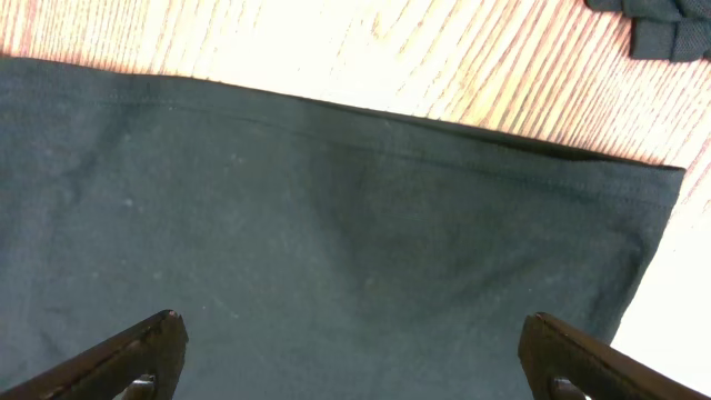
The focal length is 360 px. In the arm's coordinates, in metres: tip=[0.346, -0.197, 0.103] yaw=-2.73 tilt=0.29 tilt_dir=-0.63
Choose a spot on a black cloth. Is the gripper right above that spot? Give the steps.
Black cloth: at (353, 238)
Where the gripper would land: (383, 227)
Error right in the image ~ -0.017 m
Error up in the image ~ -0.007 m
Image right, in the arm's axes = (cos(yaw), sin(yaw)) = (cos(-2.73), sin(-2.73)) = (-0.916, -0.400)
Image up, in the arm's axes = (-sin(yaw), cos(yaw)) = (0.400, -0.916)
Move = error right * image right + error up * image up = -0.017 * (-0.916, -0.400) + (-0.007) * (0.400, -0.916) = (0.013, 0.013) m
New position = tip + move = (0.346, -0.197) + (0.013, 0.013) = (0.359, -0.184) m
Distance to move = sqrt(0.013**2 + 0.013**2) = 0.018 m
Lined up (within 0.02 m)? 0.018 < 0.02, so yes
